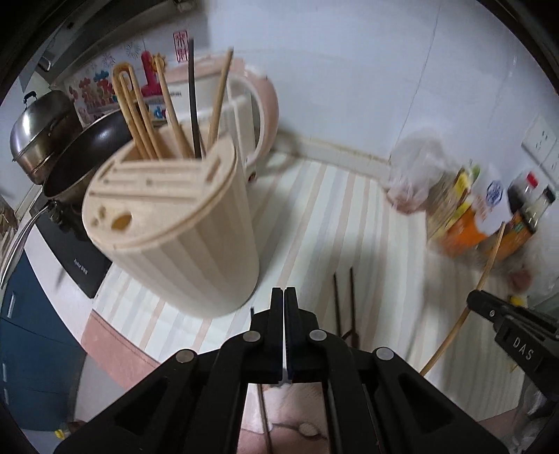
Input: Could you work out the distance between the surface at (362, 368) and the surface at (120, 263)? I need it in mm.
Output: 164
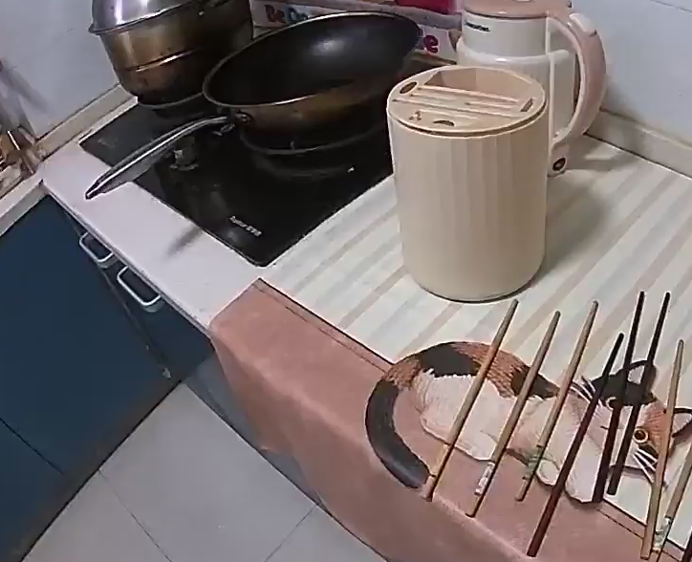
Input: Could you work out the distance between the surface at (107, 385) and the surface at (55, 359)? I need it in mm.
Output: 194
